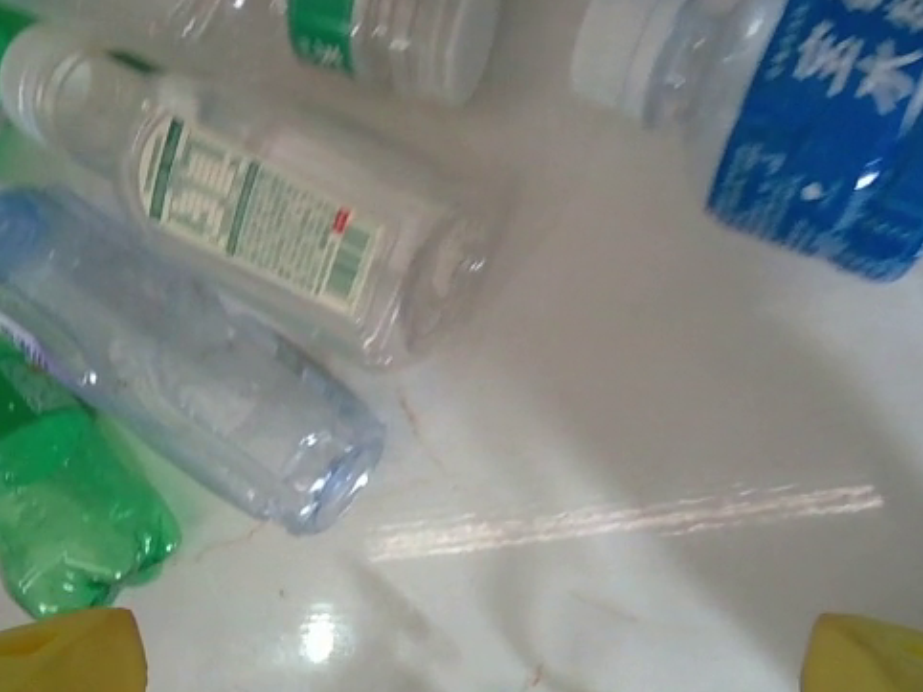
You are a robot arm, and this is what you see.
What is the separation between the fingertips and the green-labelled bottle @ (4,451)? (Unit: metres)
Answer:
0.242 metres
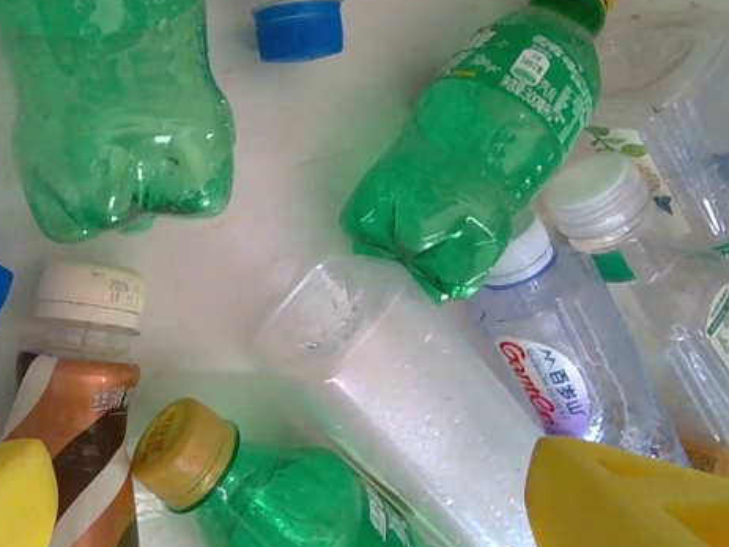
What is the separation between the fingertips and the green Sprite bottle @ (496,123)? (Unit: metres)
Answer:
0.161 metres
